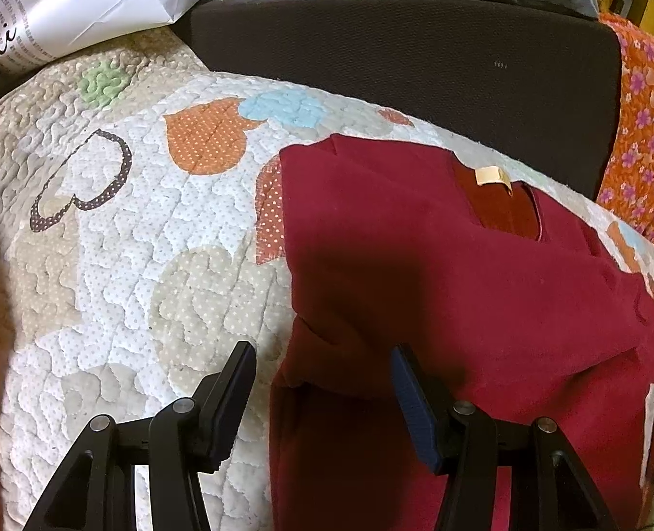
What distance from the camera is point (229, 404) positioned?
0.265 feet

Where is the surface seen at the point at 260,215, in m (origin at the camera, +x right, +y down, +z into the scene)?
(-0.044, -0.034, 0.196)

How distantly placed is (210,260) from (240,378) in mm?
99

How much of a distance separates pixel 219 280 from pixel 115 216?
0.10 metres

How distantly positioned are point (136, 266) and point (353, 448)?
0.17 meters

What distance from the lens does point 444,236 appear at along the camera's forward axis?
0.583 ft

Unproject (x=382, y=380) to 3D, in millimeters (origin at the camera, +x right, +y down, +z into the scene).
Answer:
(28, 56, 138)

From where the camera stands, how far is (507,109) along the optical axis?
27.6 centimetres

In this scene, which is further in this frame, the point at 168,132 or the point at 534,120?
the point at 534,120

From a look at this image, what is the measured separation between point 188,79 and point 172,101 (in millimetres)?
56

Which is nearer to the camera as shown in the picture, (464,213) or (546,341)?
(546,341)

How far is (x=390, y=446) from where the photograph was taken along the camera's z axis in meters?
0.13

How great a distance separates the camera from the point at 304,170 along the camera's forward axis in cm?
18.4

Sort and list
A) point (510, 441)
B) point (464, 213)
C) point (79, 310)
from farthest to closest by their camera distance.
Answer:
point (464, 213), point (79, 310), point (510, 441)

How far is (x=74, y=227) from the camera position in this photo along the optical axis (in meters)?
0.16

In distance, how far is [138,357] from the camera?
0.14m

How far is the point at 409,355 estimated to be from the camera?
0.339ft
